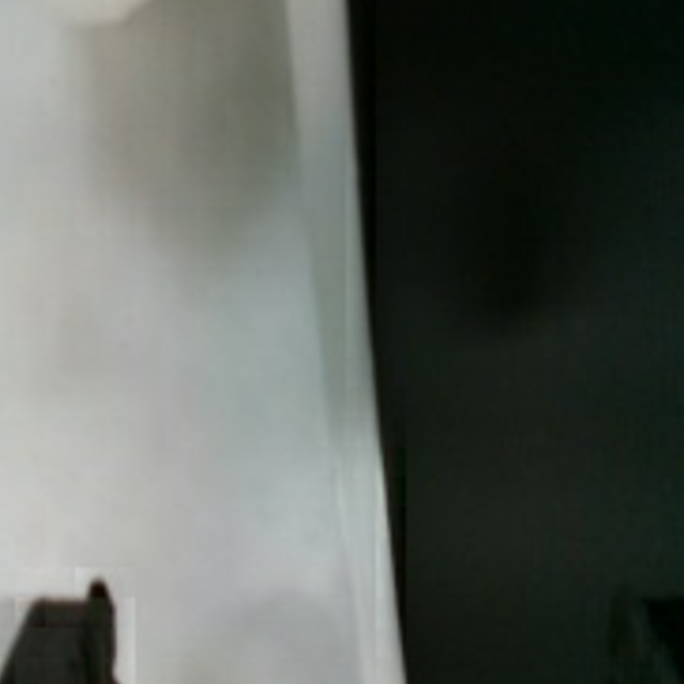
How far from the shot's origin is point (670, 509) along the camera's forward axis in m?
0.118

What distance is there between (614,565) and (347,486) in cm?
5.4

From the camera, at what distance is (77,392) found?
10.6 centimetres

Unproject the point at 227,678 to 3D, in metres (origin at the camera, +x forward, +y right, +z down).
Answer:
(0.122, -0.024, 0.039)

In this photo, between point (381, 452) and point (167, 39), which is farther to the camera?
point (381, 452)

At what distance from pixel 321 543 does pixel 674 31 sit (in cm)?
7.9

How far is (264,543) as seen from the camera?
11.5 centimetres

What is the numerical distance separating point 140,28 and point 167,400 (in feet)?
0.121

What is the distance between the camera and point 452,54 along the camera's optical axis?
96mm

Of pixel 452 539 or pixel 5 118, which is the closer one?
pixel 5 118

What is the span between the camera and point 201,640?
0.120 meters

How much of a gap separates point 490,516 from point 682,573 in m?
0.041

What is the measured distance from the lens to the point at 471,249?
0.104 meters

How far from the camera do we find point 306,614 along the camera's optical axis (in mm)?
119

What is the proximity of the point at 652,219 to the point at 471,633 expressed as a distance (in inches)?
2.20

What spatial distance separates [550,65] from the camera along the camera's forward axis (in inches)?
3.83

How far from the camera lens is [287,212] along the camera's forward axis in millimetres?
100

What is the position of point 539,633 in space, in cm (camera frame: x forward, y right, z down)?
(12.4, 4.0, 3.3)

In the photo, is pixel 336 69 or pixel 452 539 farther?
pixel 452 539

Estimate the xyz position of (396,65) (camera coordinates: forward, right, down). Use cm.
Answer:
(9.6, 0.9, -2.5)

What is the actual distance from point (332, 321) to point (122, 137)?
0.128ft
